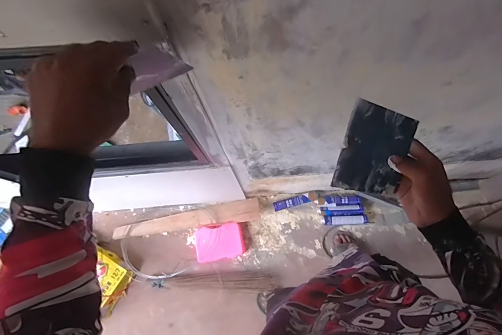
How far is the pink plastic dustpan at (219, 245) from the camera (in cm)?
135.3
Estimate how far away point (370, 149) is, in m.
0.466
